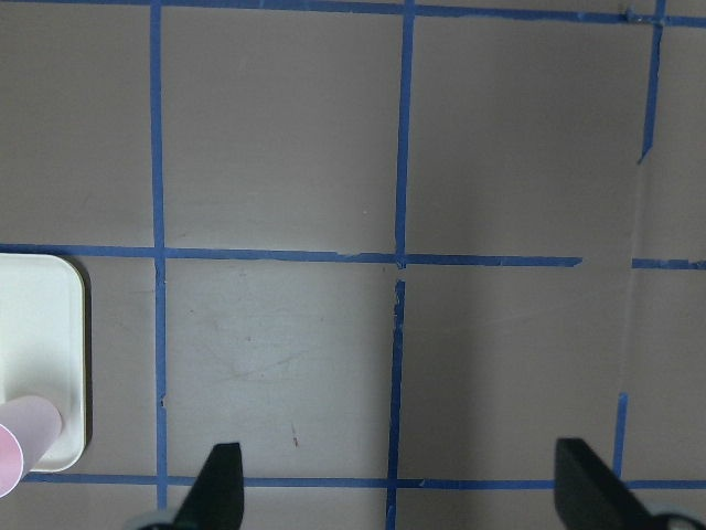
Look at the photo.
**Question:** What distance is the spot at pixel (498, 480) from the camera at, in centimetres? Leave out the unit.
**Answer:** 54.9

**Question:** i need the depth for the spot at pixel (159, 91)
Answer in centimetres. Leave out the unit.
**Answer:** 49.4

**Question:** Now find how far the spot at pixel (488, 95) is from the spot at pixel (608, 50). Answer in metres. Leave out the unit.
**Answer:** 0.126

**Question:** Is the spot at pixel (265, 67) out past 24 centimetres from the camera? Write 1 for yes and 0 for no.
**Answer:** 1

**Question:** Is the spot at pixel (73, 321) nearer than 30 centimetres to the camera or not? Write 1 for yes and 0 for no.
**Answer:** 0

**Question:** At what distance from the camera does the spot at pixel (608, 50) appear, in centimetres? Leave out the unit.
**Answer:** 50.1

